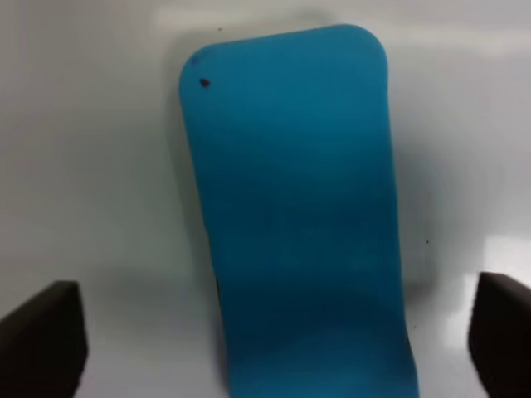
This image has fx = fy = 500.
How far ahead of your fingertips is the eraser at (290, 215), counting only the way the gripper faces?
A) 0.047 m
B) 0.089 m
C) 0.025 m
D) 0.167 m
C) 0.025 m
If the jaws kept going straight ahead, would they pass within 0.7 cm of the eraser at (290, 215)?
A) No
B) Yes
A) No
